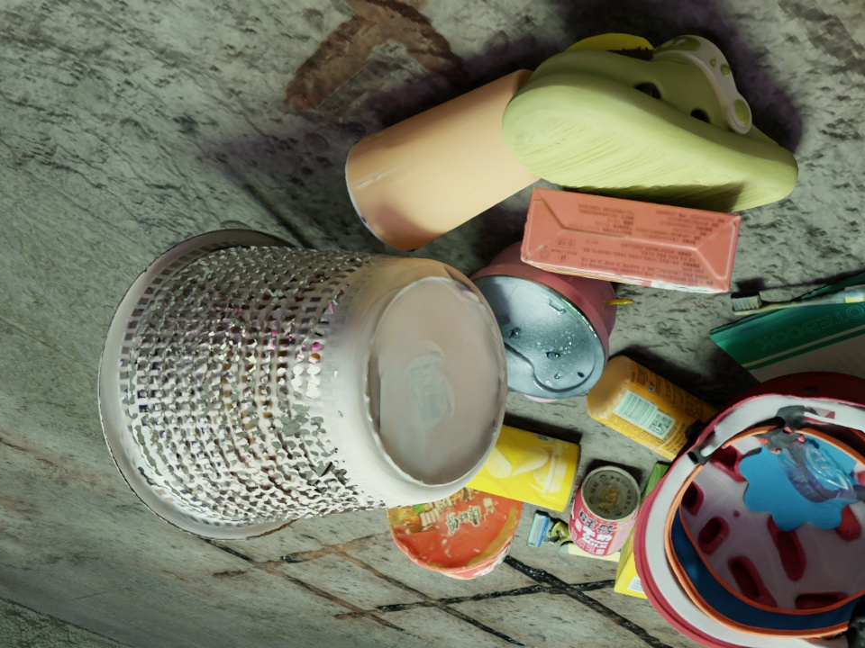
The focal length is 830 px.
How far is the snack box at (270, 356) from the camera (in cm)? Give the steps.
Endpoints: (223, 320), (329, 320)
True size ≈ 9.9 cm
Size in pixels = 329 - 223 = 106 px
Distance = focal length * true size / size in pixels = 830 * 9.9 / 106 = 77.5 cm
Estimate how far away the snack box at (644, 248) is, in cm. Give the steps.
Endpoints: (525, 227), (734, 258)
True size ≈ 12.8 cm
Size in pixels = sqrt((734 - 525)^2 + (258 - 227)^2) = 211 px
Distance = focal length * true size / size in pixels = 830 * 12.8 / 211 = 50.4 cm
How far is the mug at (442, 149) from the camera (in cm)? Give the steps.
Endpoints: (347, 156), (529, 77)
True size ≈ 12.0 cm
Size in pixels = sqrt((529 - 347)^2 + (156 - 77)^2) = 198 px
Distance = focal length * true size / size in pixels = 830 * 12.0 / 198 = 50.3 cm
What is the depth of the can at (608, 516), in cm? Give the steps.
Endpoints: (616, 466), (591, 554)
True size ≈ 9.5 cm
Size in pixels = sqrt((616 - 591)^2 + (554 - 466)^2) = 91 px
Distance = focal length * true size / size in pixels = 830 * 9.5 / 91 = 86.6 cm
